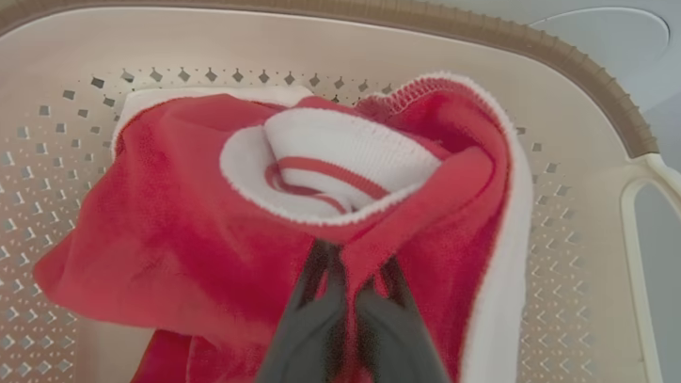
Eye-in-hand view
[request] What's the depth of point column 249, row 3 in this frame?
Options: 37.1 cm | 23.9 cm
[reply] 23.9 cm
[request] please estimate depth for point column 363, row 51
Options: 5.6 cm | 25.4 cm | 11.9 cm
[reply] 25.4 cm
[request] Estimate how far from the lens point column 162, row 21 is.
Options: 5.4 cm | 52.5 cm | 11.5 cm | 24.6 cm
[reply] 24.6 cm
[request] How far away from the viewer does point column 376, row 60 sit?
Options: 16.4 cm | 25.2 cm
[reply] 25.2 cm
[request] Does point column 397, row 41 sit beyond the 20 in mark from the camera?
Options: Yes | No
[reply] No
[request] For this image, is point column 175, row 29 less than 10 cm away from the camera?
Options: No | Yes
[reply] No
